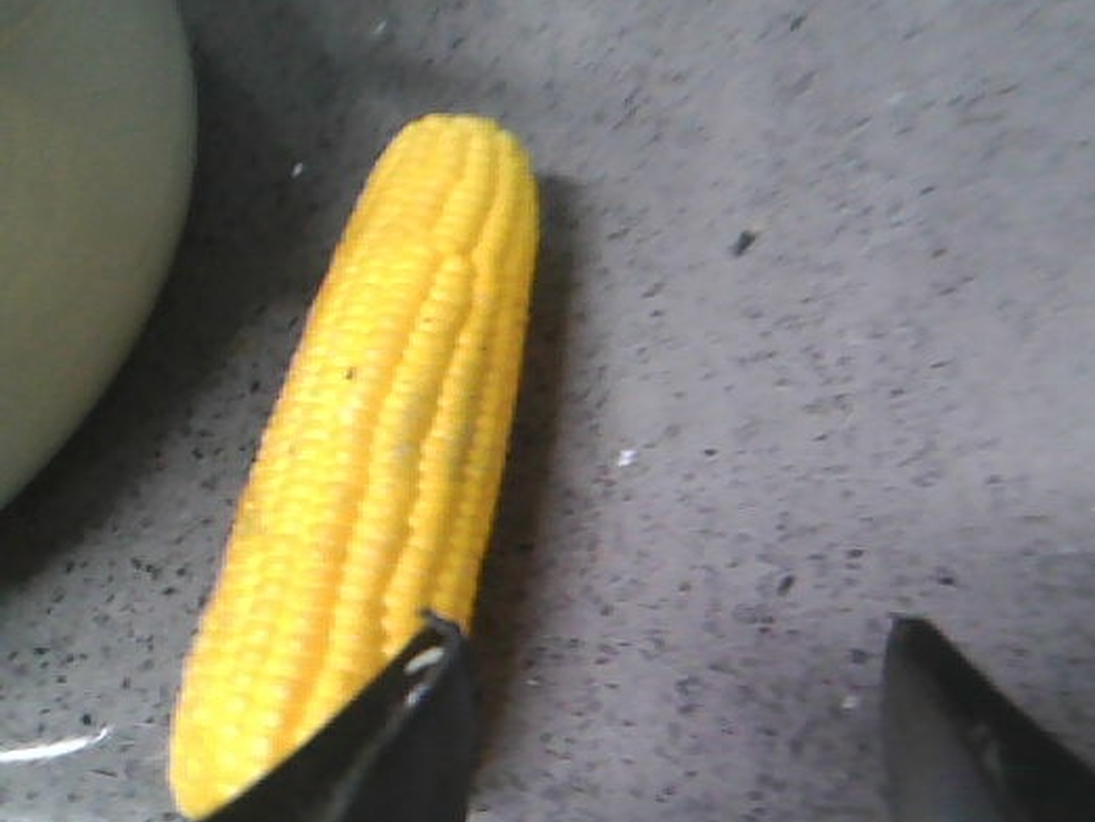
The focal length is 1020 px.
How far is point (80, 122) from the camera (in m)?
0.199
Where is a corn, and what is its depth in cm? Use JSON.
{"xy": [366, 508], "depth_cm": 18.5}
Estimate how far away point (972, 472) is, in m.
0.230
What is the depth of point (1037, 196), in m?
0.255
